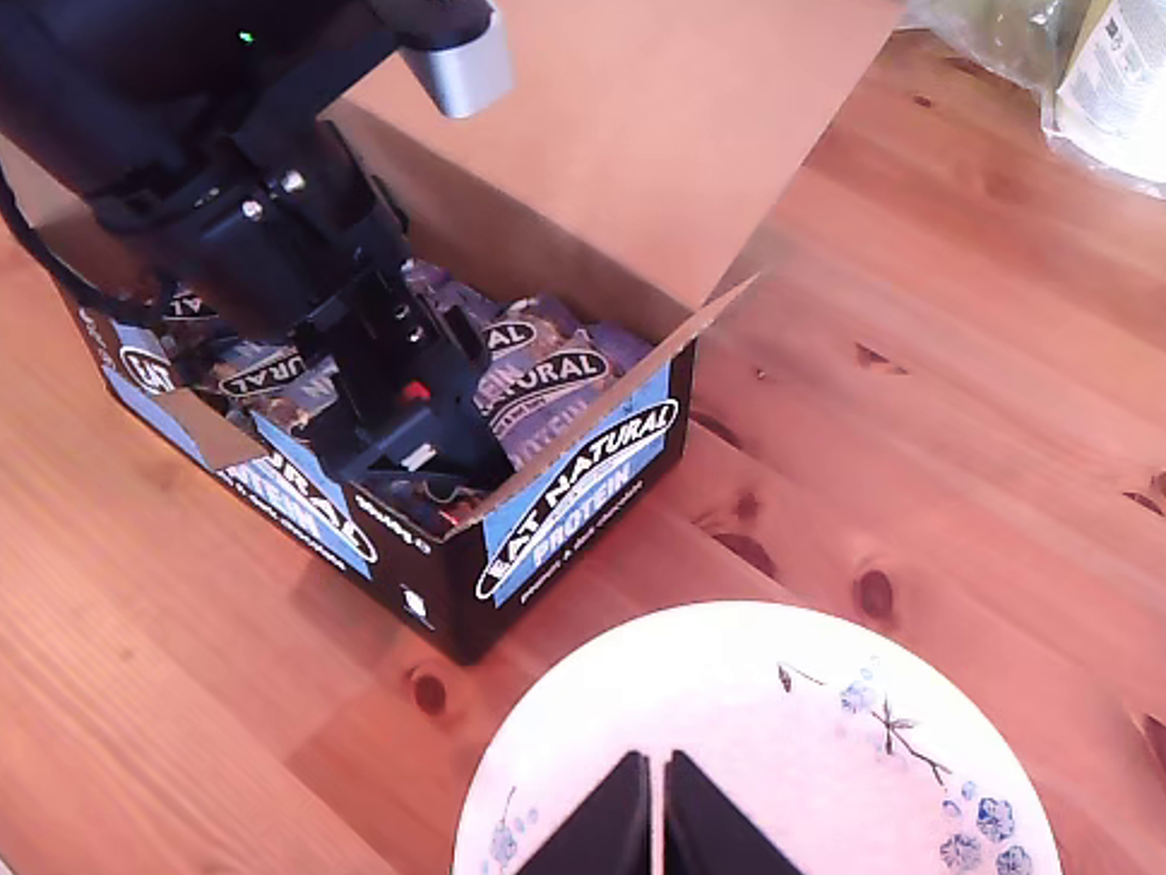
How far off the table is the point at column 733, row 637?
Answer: 0.028 metres.
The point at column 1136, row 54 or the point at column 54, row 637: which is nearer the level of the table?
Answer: The point at column 54, row 637.
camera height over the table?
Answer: 0.378 metres.
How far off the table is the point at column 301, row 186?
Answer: 0.193 metres.
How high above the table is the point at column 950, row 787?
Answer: 0.019 metres.
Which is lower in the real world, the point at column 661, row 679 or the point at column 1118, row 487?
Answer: The point at column 1118, row 487.
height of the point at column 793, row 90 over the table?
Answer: 0.134 metres.
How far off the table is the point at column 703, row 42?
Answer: 0.133 metres.
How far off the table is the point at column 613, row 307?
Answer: 0.066 metres.
